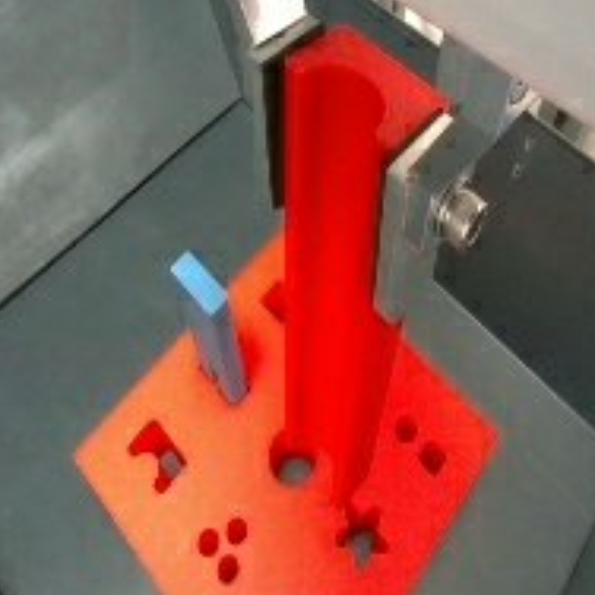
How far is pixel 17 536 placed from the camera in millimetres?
398

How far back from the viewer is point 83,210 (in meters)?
0.519

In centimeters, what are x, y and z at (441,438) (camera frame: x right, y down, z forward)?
(11.0, 8.1, 36.9)

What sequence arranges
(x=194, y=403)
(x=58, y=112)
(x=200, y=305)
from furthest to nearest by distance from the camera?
(x=58, y=112) → (x=194, y=403) → (x=200, y=305)

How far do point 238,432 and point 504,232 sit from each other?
0.840 ft

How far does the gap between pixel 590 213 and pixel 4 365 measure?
1.671 feet

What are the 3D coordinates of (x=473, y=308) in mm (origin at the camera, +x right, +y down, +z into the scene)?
(169, 8, 468)

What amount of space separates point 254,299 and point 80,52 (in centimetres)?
27.9

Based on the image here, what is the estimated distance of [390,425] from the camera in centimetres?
37.5

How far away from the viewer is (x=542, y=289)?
0.411 m

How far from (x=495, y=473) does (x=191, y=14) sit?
1.587 feet

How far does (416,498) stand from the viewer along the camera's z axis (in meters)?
0.351

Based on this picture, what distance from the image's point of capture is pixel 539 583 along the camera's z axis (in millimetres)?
367

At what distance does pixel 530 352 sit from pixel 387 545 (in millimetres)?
202

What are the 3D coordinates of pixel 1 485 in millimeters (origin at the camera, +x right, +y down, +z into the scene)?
(-247, 118, 415)

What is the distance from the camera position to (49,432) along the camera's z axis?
1.426 ft

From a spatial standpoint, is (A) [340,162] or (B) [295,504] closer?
(A) [340,162]

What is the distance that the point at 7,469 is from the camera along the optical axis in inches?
16.58

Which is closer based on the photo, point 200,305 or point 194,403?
point 200,305

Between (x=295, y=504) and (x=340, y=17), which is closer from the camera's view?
(x=295, y=504)

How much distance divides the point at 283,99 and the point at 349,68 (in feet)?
0.069

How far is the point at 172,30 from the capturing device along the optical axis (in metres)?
0.562

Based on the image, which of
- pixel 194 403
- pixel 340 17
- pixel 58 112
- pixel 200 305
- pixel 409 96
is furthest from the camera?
pixel 58 112
